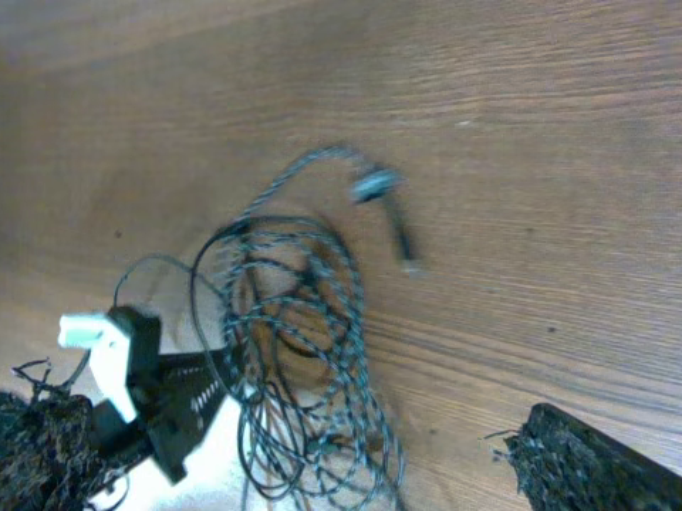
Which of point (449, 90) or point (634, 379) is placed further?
point (449, 90)

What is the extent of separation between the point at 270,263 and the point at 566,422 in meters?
0.328

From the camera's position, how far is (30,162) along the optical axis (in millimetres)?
613

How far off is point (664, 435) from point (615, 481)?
0.240m

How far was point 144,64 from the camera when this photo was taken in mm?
473

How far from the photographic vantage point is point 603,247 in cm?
26.9

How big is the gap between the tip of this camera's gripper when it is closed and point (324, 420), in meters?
0.296

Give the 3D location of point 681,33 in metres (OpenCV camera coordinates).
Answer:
(0.176, -0.115, 0.247)

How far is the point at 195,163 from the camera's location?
440mm

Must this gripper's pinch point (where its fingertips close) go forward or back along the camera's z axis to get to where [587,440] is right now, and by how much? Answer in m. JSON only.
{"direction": "back", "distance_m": 0.018}

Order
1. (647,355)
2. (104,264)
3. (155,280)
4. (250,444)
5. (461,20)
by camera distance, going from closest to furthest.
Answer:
1. (647,355)
2. (461,20)
3. (250,444)
4. (155,280)
5. (104,264)

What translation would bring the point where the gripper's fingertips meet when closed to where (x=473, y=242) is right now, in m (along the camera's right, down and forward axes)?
(0.092, -0.043, 0.212)

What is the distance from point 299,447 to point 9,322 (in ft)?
1.800

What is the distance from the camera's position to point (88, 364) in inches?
21.76

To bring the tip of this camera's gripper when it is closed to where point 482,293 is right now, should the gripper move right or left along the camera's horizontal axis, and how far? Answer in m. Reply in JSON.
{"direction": "right", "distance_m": 0.097}

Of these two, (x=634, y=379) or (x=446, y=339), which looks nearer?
(x=634, y=379)

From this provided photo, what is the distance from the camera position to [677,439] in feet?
0.837

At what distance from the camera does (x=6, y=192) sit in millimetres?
655

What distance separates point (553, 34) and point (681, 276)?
0.502 ft

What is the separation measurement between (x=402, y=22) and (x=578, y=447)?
0.315 meters

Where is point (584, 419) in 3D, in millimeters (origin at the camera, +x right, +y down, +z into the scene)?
(142, 96, 277)

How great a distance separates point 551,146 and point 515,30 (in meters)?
0.076

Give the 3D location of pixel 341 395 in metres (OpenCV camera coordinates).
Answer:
(0.000, 0.110, 0.364)

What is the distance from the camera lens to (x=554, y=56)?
0.278 m

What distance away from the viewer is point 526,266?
0.291 metres

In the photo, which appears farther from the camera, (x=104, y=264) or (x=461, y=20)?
(x=104, y=264)

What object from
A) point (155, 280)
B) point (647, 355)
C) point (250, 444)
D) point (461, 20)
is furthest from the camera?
point (155, 280)
